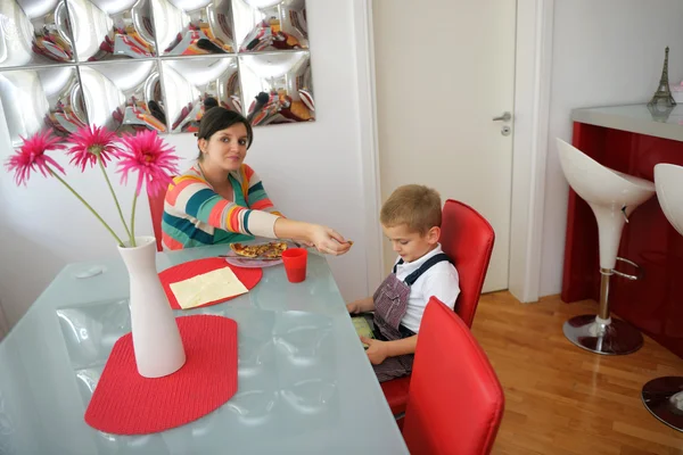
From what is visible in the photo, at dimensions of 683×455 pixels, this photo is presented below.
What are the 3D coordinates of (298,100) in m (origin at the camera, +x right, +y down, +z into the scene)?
(-0.19, -0.58, 2.30)

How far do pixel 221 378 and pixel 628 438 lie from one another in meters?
1.58

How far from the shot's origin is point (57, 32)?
81.5 inches

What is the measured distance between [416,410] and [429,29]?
2025mm

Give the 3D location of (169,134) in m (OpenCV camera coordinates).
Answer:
(-0.77, -0.41, 2.26)

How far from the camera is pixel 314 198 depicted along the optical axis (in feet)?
8.12

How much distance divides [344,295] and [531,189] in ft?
3.68

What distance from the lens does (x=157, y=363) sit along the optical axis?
3.40 feet

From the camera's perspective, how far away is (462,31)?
2.53 metres

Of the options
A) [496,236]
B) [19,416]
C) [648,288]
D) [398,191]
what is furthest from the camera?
[496,236]

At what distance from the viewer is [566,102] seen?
8.39ft

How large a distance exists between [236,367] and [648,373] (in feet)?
6.34

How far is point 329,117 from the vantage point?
238 cm

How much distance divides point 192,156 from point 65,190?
0.57 meters

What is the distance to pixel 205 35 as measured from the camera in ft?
7.12

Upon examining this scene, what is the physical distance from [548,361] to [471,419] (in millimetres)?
1750

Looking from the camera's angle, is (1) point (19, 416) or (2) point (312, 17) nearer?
(1) point (19, 416)

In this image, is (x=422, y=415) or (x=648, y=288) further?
(x=648, y=288)

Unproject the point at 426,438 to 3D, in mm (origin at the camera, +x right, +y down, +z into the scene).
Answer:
(156, 388, 932)

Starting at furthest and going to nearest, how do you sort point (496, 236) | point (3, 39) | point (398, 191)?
point (496, 236) → point (3, 39) → point (398, 191)

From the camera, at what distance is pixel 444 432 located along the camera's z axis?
0.86 meters

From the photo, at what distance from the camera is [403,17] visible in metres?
2.44

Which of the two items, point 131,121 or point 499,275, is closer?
point 131,121
